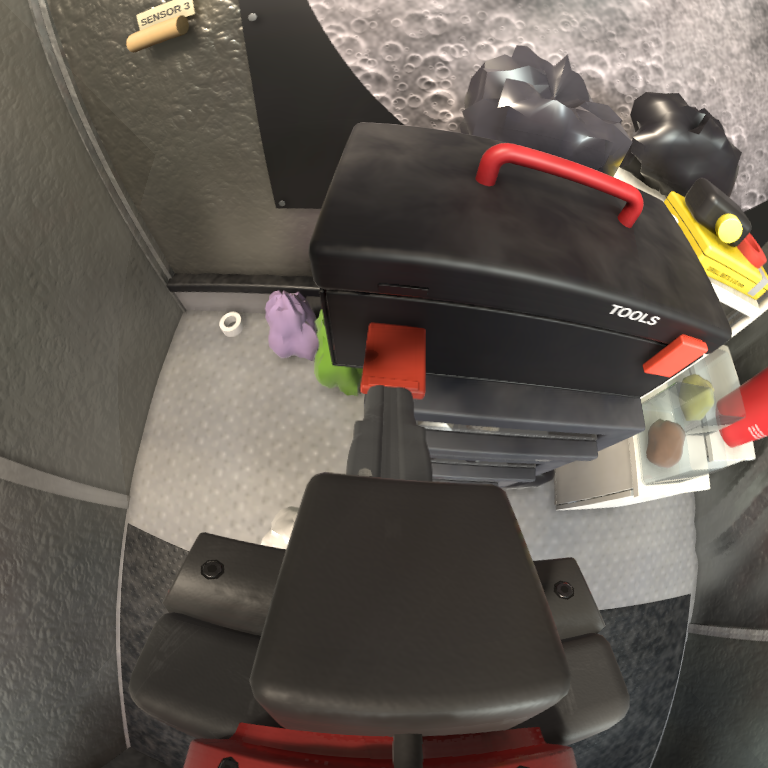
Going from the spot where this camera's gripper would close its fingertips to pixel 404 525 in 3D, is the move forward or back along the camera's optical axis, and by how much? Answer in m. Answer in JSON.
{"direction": "back", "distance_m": 0.128}

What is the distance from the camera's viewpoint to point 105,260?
73.1cm

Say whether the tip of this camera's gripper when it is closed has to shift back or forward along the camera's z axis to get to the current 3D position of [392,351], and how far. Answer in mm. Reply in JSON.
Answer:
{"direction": "forward", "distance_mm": 30}

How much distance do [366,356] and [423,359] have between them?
3.3cm

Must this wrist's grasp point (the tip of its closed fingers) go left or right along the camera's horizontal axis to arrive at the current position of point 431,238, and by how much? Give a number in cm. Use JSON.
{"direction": "right", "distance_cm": 2.3}

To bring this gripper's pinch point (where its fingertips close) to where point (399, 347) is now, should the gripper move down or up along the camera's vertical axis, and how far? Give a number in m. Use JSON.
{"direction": "up", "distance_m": 0.030}

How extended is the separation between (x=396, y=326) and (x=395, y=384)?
45mm

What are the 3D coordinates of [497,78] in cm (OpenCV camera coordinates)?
(11.2, -30.2, 22.4)

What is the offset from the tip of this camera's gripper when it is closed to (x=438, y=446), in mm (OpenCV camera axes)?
(47, 47, 130)

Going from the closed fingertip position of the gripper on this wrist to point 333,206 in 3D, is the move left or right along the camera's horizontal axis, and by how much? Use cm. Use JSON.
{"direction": "left", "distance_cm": 3.1}

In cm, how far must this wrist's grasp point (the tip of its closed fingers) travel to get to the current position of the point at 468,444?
15.8

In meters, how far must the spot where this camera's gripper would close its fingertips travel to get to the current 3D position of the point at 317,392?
0.99

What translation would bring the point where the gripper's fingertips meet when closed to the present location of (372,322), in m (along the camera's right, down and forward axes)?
(-0.010, -0.049, 0.053)

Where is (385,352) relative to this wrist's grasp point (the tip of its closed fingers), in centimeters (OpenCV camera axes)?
(-0.2, -2.7, 3.0)

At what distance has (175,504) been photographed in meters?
0.94

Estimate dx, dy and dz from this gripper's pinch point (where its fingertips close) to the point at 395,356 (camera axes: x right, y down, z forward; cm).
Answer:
(0.4, -2.5, 2.8)

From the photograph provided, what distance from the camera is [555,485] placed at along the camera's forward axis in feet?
3.38

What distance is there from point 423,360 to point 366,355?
0.110 ft

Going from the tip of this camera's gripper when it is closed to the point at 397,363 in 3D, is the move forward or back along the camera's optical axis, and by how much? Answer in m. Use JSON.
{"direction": "forward", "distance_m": 0.026}

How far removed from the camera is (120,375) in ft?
2.92
